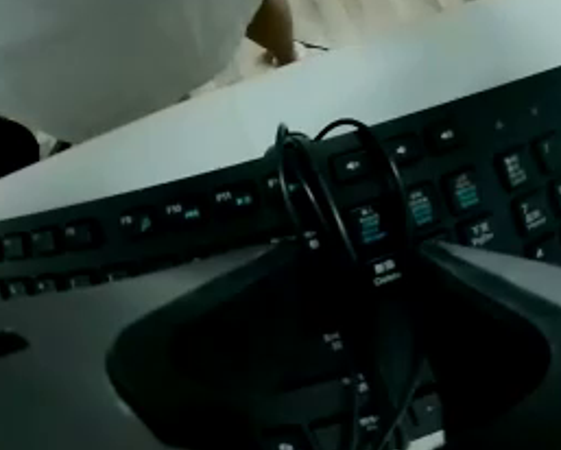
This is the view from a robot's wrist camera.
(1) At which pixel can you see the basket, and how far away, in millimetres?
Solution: No basket in this image.
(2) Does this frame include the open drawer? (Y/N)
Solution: N.
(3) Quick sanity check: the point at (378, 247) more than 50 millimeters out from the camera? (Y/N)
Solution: Y.
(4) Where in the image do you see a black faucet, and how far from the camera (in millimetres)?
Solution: No black faucet in this image.
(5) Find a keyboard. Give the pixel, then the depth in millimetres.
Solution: (529, 164), 115 millimeters
